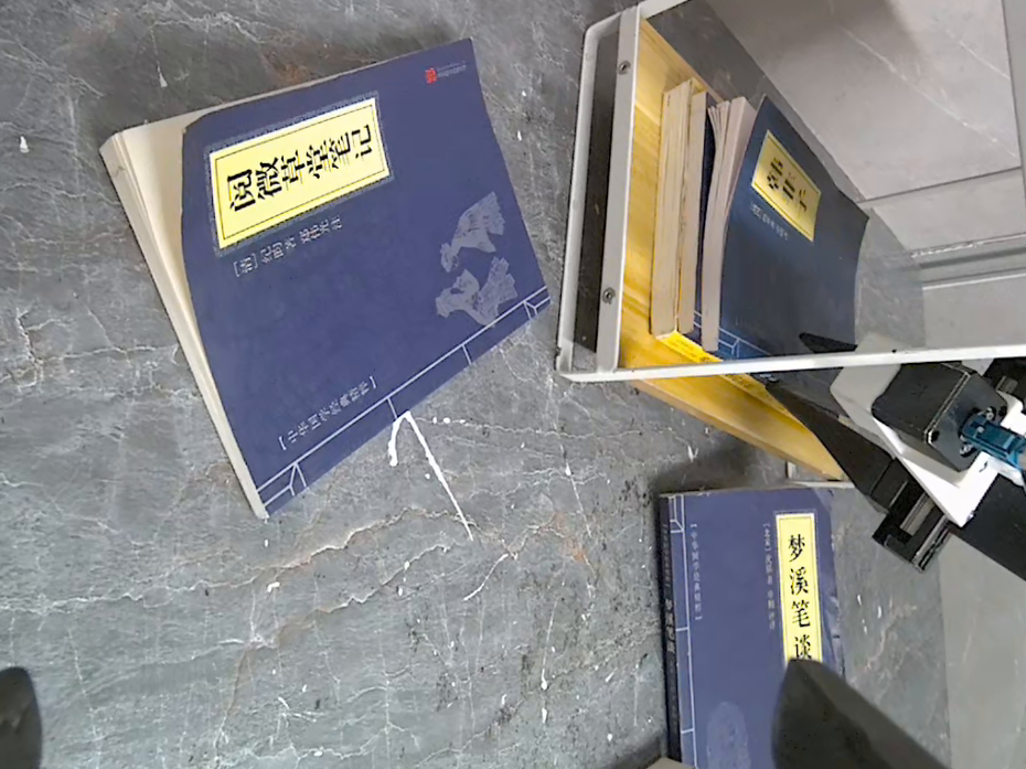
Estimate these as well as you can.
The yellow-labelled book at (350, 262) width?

0.131 m

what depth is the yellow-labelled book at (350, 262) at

0.292 m

